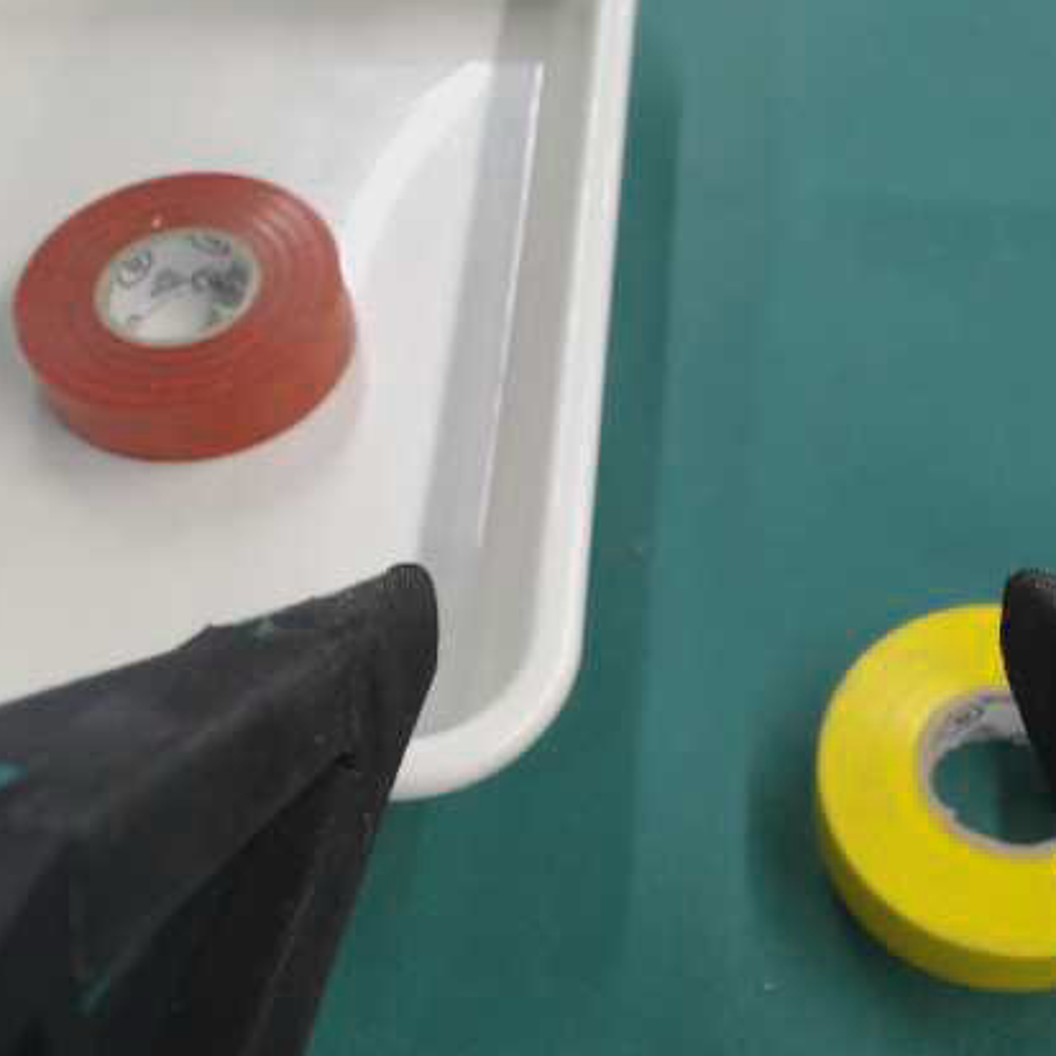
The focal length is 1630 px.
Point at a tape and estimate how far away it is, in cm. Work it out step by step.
Pixel: (983, 911)
Edge pixels: (884, 639), (983, 988)
Apparent span = √((983 − 884)² + (988 − 639)²) = 363 px
True span ≈ 7.0 cm
Distance = focal length × true span / apparent span = 1630 × 7.0 / 363 = 31.4 cm
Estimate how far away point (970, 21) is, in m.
0.46
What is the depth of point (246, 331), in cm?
36.6
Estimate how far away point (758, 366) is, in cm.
39.2
